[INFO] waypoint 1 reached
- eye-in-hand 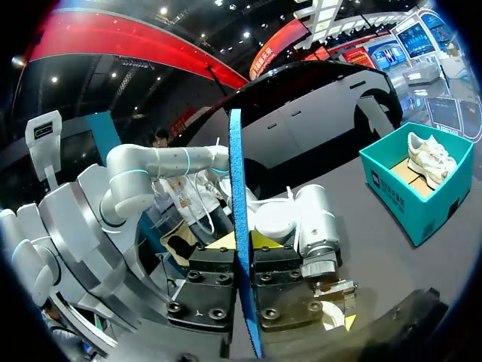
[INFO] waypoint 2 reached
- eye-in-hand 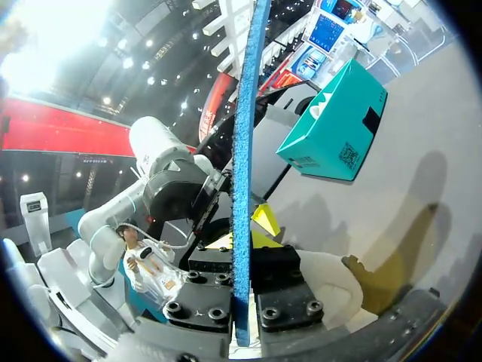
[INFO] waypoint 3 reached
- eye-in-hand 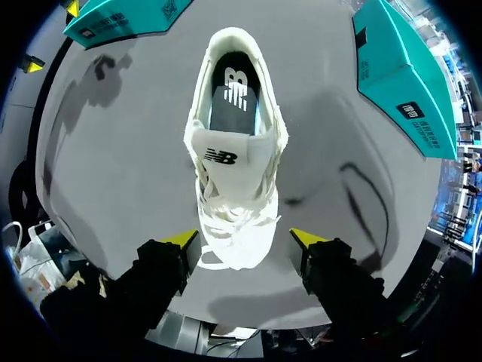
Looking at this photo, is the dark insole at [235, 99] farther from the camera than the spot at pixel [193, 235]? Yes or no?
Yes
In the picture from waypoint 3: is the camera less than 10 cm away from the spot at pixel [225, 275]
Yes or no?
No
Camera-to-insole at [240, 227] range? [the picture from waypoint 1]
9 cm, roughly.
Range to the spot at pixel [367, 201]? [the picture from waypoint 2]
Roughly 20 cm from the viewpoint.
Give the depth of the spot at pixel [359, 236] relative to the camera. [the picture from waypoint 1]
About 33 cm.
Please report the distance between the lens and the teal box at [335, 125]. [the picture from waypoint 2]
27 cm from the camera.
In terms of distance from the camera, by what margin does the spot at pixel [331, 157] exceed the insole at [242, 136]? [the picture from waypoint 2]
21 cm, approximately.
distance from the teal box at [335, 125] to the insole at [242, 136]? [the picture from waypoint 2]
It comes to 29 cm.
